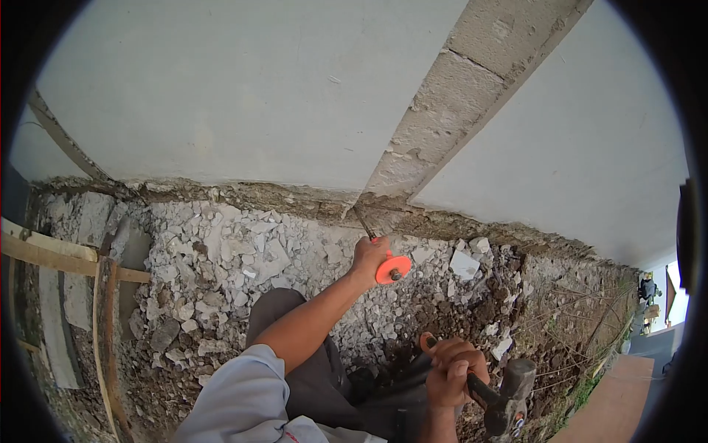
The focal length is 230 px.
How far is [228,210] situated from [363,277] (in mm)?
402

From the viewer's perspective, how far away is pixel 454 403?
207mm

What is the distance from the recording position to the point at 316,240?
67.1 centimetres

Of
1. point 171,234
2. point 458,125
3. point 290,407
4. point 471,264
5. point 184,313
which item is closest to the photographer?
point 458,125

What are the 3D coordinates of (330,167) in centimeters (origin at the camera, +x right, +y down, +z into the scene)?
(-3.0, -11.7, 38.1)

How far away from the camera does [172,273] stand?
0.501 metres

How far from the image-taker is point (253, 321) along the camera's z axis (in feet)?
1.390

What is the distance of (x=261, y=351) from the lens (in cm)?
30.0

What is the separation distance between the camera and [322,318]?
38.5 cm

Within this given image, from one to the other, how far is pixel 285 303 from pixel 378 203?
0.344 metres

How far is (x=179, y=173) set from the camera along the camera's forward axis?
15.52 inches

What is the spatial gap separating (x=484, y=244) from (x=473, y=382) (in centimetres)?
59.0

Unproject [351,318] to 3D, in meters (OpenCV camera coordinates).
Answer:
(0.011, 0.262, 0.686)

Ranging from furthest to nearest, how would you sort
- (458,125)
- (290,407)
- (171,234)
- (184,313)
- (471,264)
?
(471,264), (171,234), (184,313), (290,407), (458,125)

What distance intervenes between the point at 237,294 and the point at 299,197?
0.298 m

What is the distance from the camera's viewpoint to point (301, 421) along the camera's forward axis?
22.4 centimetres

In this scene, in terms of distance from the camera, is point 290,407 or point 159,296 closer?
point 290,407

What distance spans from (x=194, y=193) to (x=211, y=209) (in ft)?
0.217

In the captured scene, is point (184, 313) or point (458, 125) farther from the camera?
point (184, 313)

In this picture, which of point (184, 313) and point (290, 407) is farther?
point (184, 313)

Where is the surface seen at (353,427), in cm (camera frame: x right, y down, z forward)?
(1.0, 36.3, 31.7)

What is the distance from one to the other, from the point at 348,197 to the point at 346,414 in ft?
1.489

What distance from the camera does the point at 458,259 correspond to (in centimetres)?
71.9
